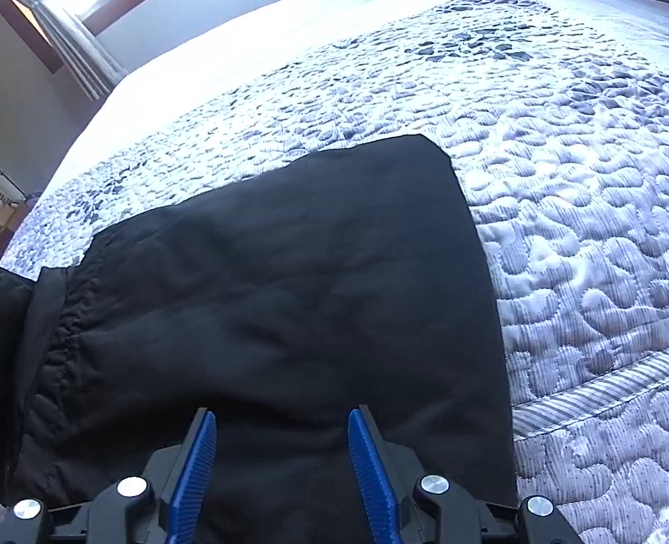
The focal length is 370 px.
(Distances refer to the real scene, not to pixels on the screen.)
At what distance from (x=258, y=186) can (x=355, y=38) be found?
0.515m

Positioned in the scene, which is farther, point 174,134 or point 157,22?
point 157,22

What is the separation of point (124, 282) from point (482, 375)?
0.662 feet

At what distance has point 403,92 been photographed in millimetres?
351

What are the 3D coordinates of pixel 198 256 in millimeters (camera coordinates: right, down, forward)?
(-74, -10, 191)

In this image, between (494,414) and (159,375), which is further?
(159,375)

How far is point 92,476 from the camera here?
13.7 cm

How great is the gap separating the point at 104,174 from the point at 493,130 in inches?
26.18

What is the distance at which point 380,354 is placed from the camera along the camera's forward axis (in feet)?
0.450

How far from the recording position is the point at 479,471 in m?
0.112

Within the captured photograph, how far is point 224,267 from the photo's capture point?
0.592 feet

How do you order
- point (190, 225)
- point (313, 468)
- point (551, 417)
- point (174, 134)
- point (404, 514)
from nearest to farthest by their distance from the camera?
1. point (404, 514)
2. point (313, 468)
3. point (551, 417)
4. point (190, 225)
5. point (174, 134)

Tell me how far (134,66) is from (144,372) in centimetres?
225.6

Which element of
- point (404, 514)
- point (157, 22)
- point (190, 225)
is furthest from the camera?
point (157, 22)

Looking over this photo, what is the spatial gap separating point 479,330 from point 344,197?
0.091 m

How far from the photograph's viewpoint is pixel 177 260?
0.639ft

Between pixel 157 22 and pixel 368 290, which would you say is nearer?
pixel 368 290

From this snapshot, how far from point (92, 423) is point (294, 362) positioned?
119 mm

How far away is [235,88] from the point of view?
612mm

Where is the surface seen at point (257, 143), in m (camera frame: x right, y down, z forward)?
(-0.082, -0.146, 0.390)

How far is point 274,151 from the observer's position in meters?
0.361

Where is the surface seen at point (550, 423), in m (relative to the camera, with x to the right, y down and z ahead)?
(0.105, 0.066, 0.142)

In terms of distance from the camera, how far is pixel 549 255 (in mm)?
180
